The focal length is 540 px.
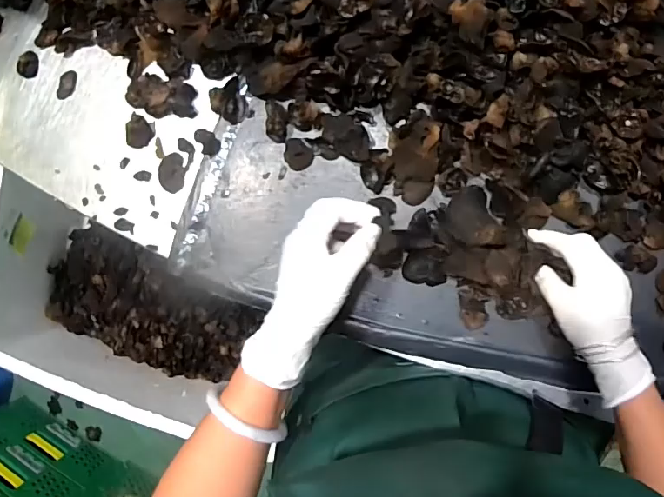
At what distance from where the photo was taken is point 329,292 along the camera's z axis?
41.8 centimetres

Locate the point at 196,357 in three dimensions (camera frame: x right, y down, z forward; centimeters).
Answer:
(-26.9, 20.5, 99.9)

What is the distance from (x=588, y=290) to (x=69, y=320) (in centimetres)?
102.1

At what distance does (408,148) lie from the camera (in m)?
0.497

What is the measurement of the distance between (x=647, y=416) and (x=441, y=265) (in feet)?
0.767

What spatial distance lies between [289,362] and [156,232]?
0.744 ft

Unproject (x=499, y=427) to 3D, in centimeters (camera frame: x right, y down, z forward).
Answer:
(12.0, 13.9, 38.0)

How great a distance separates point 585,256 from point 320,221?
22.8 centimetres

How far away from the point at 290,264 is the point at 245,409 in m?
0.122

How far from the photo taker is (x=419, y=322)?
514 mm

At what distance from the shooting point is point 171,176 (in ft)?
1.771

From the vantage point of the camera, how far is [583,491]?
0.228 metres

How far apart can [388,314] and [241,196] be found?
18.6 cm

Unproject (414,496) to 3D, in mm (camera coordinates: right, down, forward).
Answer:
(33, 121, 242)

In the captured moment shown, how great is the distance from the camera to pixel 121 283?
1.015 m

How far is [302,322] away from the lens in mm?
415

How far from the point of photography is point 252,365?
41.1cm

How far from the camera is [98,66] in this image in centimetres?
55.5
